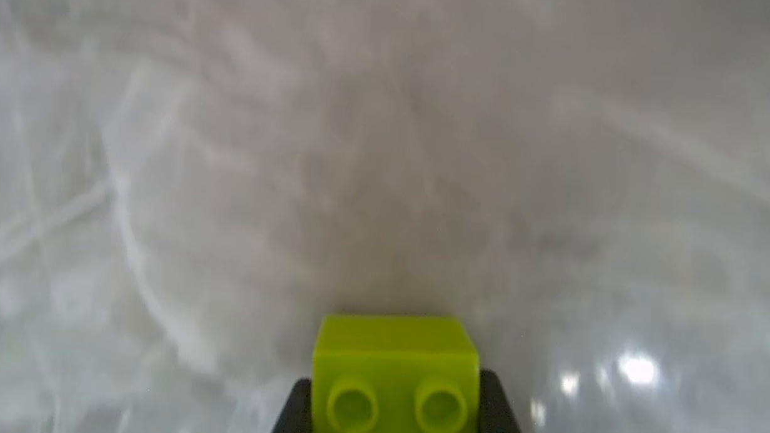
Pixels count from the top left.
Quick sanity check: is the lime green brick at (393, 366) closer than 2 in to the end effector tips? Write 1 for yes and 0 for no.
1
